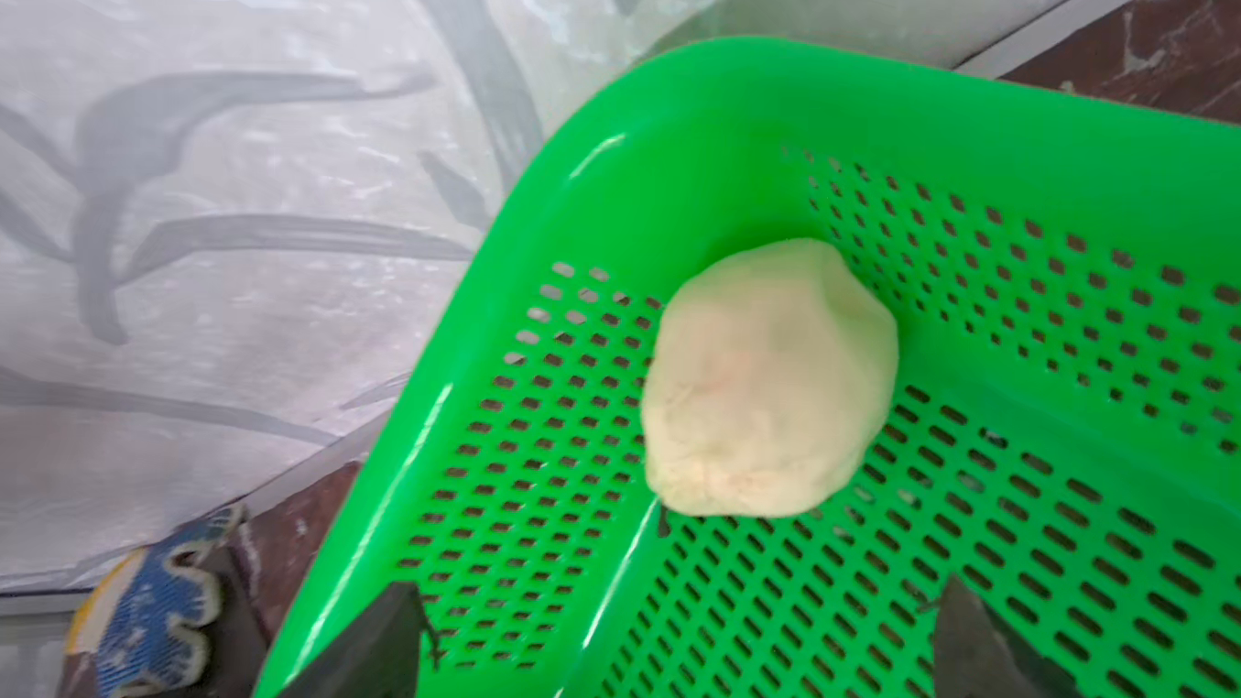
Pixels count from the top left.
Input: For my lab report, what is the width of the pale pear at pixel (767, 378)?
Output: 7 centimeters
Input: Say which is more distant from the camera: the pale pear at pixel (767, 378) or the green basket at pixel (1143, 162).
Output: the pale pear
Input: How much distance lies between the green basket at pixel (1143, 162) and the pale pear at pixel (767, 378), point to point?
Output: 9 centimeters
